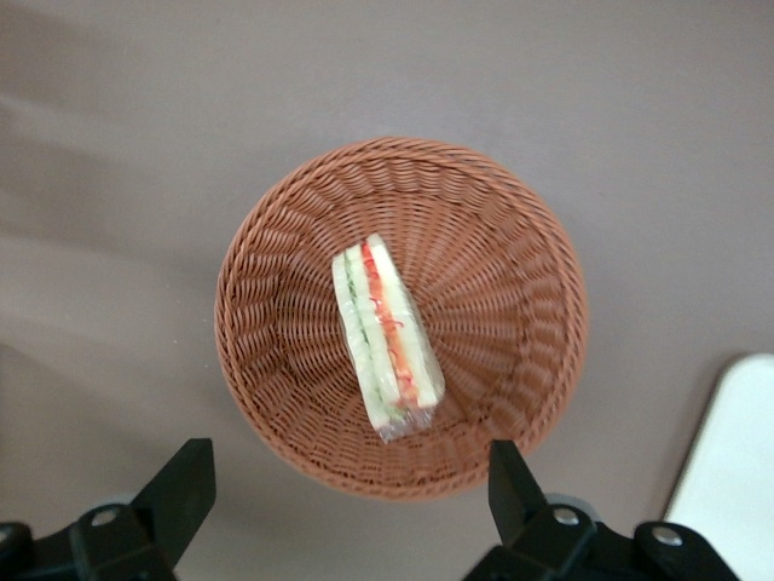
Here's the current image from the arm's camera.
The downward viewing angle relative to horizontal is 81°.
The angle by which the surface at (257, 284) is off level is 61°.
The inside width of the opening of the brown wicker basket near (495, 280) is 11 inches.
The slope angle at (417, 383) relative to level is 34°.
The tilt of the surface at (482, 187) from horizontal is 67°.
